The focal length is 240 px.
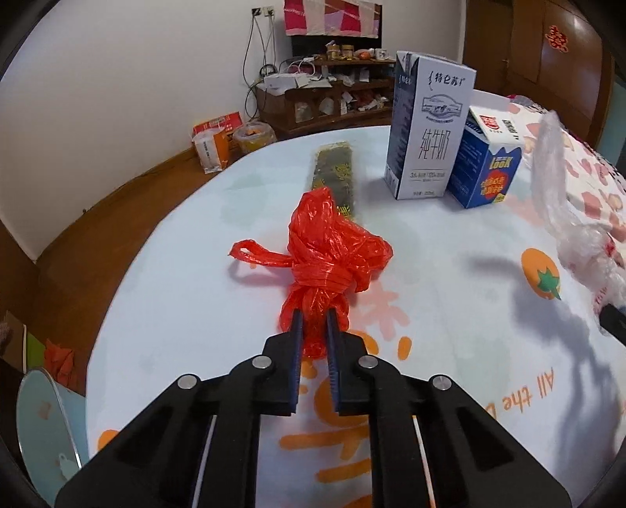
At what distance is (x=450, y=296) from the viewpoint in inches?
5.70

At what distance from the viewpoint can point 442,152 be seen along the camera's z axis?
0.17m

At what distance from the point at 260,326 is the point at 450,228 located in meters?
0.17

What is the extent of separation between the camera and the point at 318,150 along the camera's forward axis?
244mm

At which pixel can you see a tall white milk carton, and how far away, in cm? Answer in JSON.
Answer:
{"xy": [427, 129], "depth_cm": 15.3}

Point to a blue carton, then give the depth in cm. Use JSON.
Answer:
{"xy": [485, 164], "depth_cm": 15.7}

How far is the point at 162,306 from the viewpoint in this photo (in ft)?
0.47

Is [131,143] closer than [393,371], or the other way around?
[393,371]

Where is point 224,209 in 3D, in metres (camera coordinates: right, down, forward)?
(-0.079, -0.042, 0.202)

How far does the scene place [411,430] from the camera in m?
0.05

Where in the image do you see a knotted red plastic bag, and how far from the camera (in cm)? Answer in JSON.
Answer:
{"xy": [333, 246], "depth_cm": 12.7}

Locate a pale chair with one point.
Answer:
(43, 422)

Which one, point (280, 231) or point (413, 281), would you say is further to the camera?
point (280, 231)

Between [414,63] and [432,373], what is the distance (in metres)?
0.20

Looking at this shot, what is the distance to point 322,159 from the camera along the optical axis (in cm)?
22.7

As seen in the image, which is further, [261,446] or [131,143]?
[131,143]

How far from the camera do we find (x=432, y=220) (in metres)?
0.19

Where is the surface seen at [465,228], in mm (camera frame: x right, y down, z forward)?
(135, -25, 182)

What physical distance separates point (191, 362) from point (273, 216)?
0.414ft

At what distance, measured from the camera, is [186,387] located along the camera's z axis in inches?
2.38

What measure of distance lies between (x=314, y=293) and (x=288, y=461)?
0.305 feet

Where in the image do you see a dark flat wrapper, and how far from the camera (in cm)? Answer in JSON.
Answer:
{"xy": [335, 176], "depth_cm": 20.5}

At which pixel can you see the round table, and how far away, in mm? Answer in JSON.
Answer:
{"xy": [176, 313], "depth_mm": 142}
